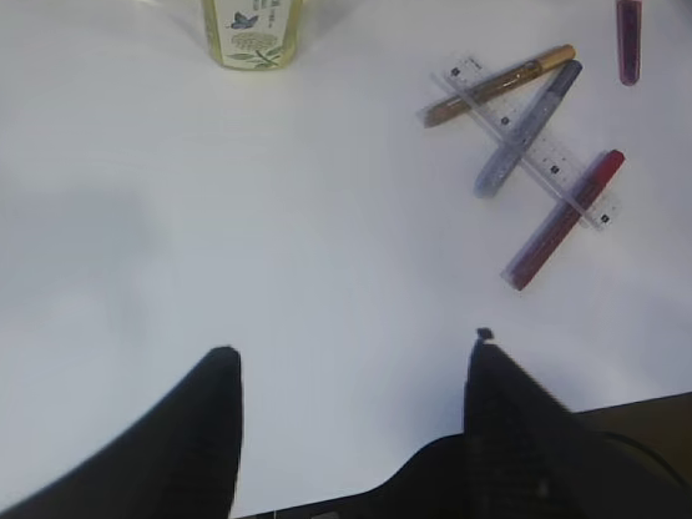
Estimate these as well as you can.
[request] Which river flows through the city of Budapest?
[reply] The Danube flows through Budapest.
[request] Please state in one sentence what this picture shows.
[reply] The picture shows a tabletop seen from above, with a clear ruler, several slender coloured tubes and part of a container decorated with a butterfly and a plant.
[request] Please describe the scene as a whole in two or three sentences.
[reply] A pale, largely empty surface is viewed from above, with a transparent ruler and slender tubes in gold-brown, grey and red grouped towards the upper right. Part of a yellowish container bearing a butterfly and plant design is visible at the top. Two dark gripper fingers extend into view from the bottom edge.
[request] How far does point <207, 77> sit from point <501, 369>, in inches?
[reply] 14.5 in
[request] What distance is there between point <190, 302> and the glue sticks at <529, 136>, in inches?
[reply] 10.5 in
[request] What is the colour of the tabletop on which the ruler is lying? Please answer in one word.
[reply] White
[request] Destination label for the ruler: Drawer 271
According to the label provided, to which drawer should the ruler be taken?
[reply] Drawer 271
